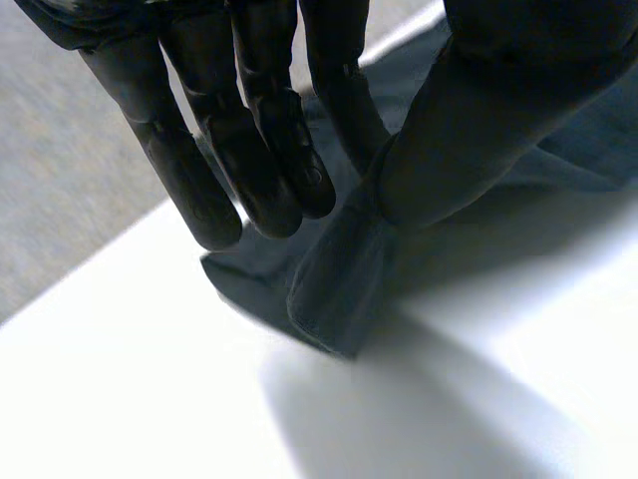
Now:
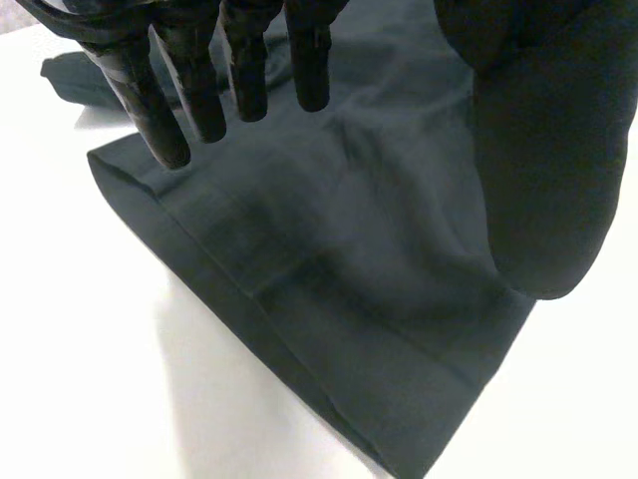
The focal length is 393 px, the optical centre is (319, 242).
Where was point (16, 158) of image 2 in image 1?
[159, 350]
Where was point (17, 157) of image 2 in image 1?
[160, 349]
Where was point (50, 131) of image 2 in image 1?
[184, 311]
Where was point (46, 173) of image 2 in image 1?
[190, 360]
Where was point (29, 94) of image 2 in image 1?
[158, 278]
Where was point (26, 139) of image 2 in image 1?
[164, 326]
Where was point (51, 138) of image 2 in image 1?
[186, 319]
